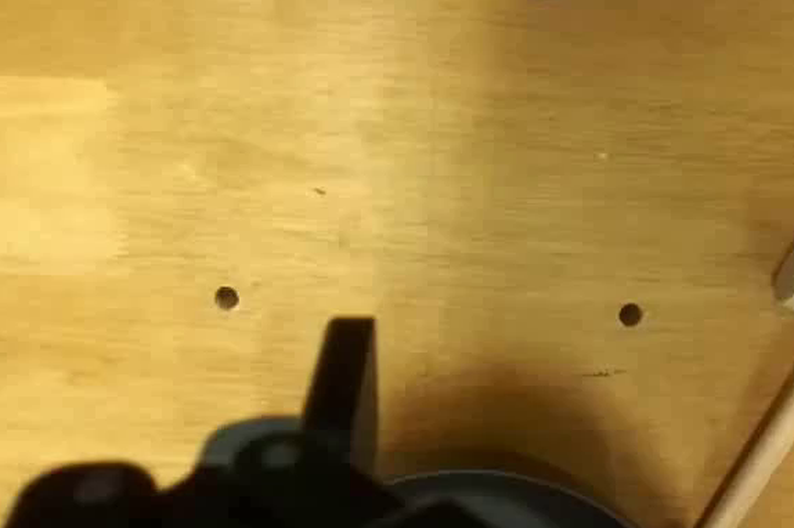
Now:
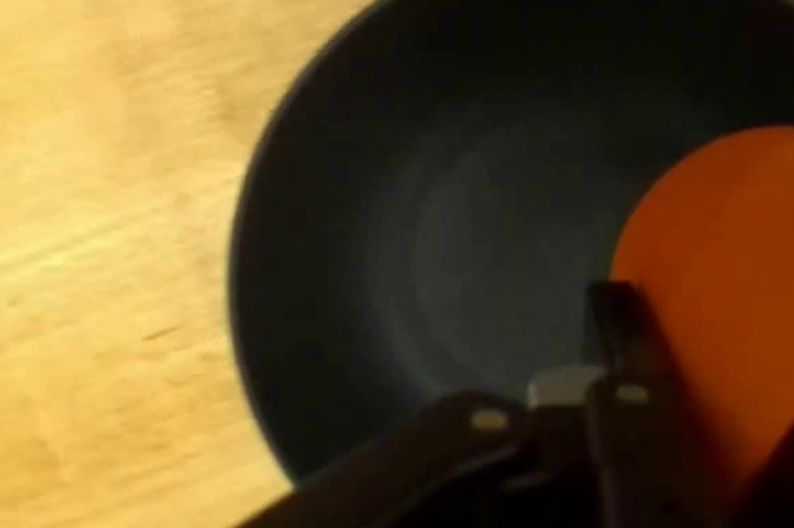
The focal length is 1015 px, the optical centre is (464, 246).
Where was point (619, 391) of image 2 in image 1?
on the gripper
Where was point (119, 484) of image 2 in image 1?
out of view
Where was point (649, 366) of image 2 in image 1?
on the gripper
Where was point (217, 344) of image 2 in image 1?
out of view
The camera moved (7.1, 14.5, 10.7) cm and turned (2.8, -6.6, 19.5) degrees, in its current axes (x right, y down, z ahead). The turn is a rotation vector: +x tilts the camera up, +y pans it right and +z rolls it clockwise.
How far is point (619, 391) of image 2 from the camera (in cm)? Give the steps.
In image 1: it moves with the camera, so can't triangulate
Depth by eye ≈ 12.7 cm
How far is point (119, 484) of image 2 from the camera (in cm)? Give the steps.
In image 1: out of view, so can't triangulate
Depth by eye ≈ 33.0 cm
